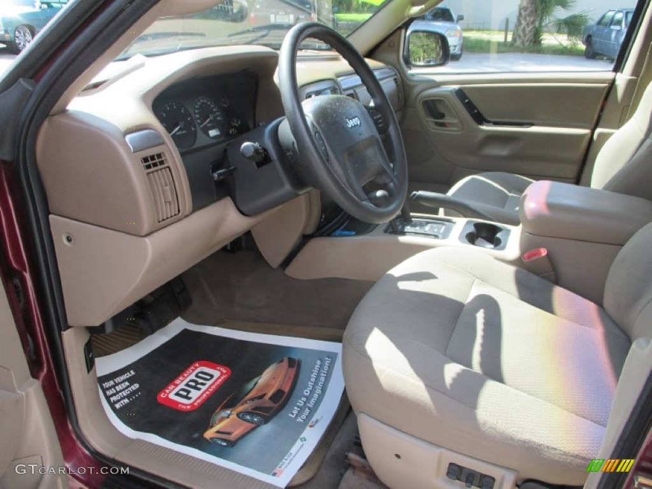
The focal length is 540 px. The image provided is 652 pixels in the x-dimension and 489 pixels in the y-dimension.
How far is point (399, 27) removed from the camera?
2703mm

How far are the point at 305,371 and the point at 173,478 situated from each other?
1.66 feet

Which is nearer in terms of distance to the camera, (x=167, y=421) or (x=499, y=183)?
(x=167, y=421)

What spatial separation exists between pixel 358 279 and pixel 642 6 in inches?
67.5

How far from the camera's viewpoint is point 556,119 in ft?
8.36

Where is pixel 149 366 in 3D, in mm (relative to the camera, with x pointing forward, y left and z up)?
(1675, 548, -378)

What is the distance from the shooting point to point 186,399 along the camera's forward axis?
5.12ft

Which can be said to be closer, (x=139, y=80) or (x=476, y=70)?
(x=139, y=80)

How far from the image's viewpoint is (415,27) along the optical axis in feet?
9.11

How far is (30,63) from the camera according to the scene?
3.05ft

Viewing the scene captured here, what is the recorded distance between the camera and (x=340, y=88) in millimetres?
2025

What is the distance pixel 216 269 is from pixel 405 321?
3.14 ft

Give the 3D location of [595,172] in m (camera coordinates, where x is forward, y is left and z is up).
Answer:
(2.02, -1.01, 0.27)

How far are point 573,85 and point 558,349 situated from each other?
1.76 m

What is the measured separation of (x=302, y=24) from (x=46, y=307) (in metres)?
0.85

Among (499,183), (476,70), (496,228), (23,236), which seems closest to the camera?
(23,236)

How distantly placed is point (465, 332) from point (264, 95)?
0.91m

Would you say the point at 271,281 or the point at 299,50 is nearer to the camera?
the point at 271,281

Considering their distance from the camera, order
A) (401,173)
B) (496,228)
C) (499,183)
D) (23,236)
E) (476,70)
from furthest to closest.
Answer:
(476,70)
(499,183)
(496,228)
(401,173)
(23,236)

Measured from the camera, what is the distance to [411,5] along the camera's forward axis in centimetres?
251

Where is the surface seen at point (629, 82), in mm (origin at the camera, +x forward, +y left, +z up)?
(2361, -1327, 709)

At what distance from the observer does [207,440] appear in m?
1.40

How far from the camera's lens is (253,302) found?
1.94 m
